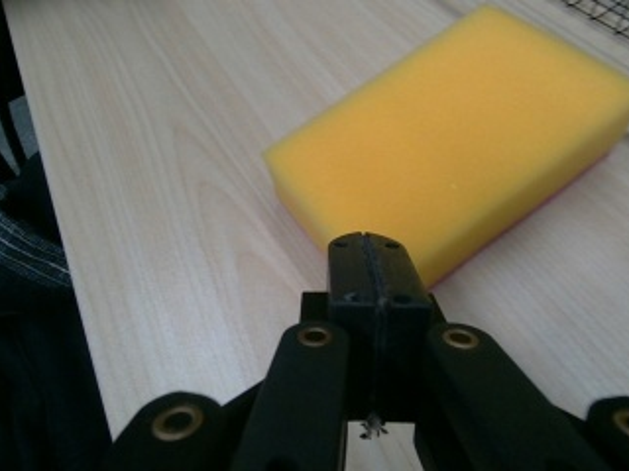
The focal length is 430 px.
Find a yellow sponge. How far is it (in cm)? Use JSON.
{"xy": [425, 161], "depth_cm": 13.5}
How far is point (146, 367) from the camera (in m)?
0.157
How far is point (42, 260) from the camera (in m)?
0.217
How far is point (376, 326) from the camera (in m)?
0.073
